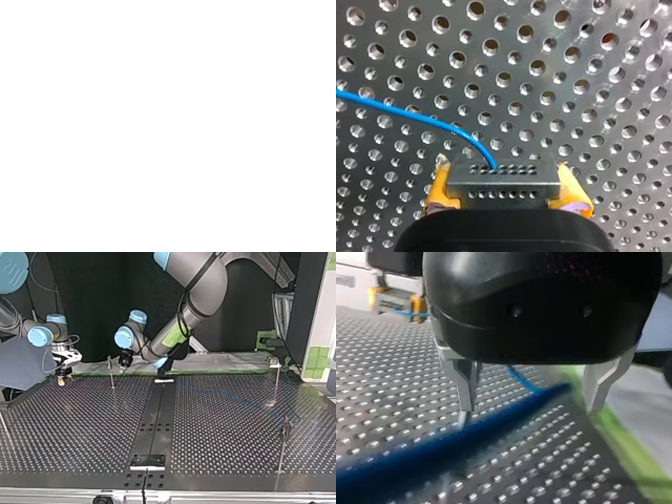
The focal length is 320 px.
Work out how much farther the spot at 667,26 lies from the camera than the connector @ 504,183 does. Just about 5.8 centimeters.
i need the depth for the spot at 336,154 I'd estimate 21.1 centimeters.
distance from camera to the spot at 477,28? It's 16.9 centimeters away.
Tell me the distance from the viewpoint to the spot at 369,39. Somewhere near 17.2 centimeters.
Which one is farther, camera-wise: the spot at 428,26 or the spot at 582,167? The spot at 582,167 sits farther back.
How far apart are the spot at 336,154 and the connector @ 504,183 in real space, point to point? Around 15.2 centimeters, point to point.
